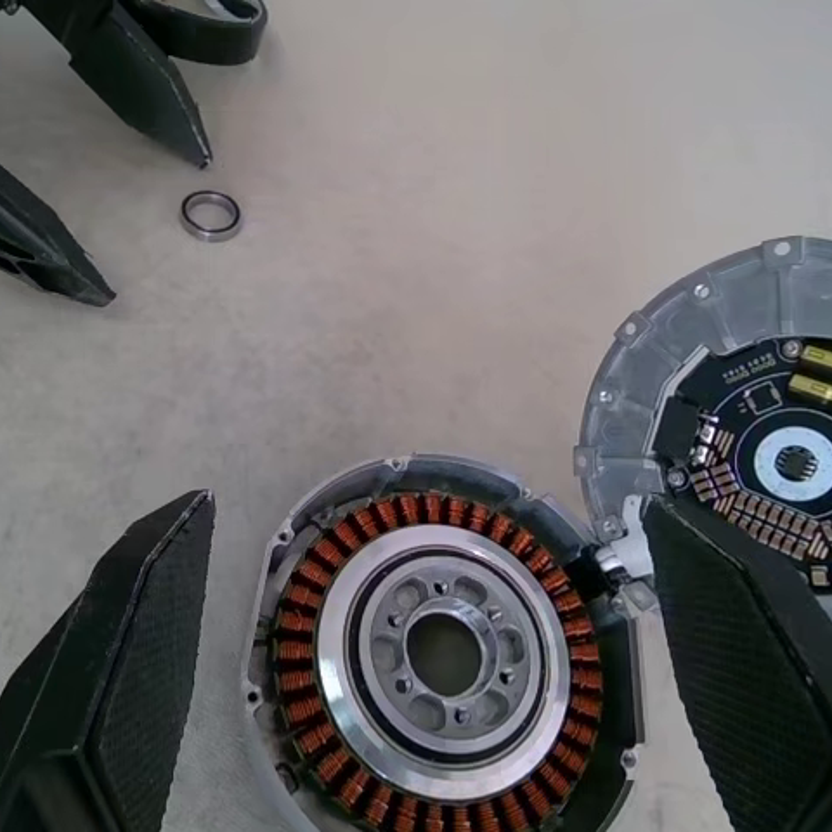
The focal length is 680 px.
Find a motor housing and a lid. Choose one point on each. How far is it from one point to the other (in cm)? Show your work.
Motor housing: at (441, 650), depth ≈ 14.1 cm
Lid: at (780, 451), depth ≈ 13.0 cm
Difference in the image plane ≈ 7.7 cm
Depth difference = 14.1 - 13.0 = 1.1 cm
Straight-line distance = √(difference in the image plane² + depth difference²) = √(7.7² + 1.1²) = 7.8 cm
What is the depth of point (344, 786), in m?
0.123
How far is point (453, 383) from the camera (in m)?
0.212
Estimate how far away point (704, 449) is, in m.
0.139
